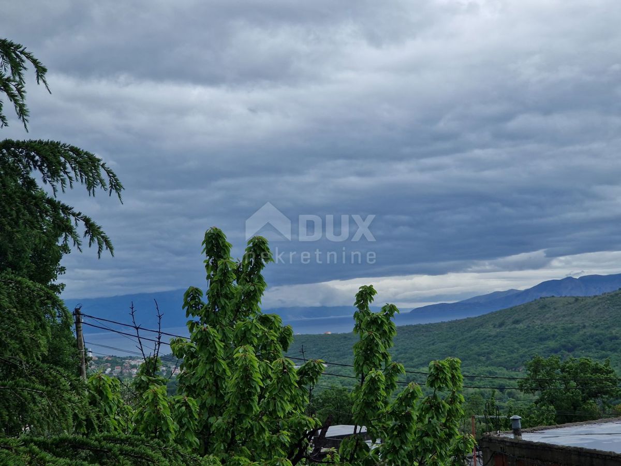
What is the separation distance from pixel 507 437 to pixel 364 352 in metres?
15.5

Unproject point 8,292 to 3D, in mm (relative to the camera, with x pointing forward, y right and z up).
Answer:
(4262, -2255, -446)

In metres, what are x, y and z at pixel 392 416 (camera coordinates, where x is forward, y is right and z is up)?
(10.73, 1.54, -3.45)

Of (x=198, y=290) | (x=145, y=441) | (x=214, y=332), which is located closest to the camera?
(x=145, y=441)

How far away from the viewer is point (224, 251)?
11859 mm

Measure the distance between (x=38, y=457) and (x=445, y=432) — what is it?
30.4 ft

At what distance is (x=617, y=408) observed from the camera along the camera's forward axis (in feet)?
153

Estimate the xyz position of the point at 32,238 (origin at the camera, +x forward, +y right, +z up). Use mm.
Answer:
(4574, -2229, -48)

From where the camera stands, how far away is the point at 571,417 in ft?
151

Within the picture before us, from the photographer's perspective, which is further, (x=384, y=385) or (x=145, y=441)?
(x=384, y=385)

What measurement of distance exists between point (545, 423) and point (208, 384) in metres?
40.4

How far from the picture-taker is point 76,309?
55.1 ft

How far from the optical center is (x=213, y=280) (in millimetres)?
11305

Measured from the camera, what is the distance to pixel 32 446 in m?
3.32

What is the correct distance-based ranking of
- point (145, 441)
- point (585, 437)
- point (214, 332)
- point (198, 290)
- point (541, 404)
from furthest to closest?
point (541, 404), point (585, 437), point (198, 290), point (214, 332), point (145, 441)

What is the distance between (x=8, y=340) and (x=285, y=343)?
8.27 meters

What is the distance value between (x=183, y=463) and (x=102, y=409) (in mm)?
4409

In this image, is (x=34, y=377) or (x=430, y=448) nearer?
(x=34, y=377)

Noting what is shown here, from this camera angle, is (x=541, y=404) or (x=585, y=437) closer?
(x=585, y=437)

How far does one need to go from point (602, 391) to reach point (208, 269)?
45.9 metres

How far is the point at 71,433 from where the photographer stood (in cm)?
404

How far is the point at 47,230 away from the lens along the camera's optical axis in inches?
182

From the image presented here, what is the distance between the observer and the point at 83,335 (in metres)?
18.3
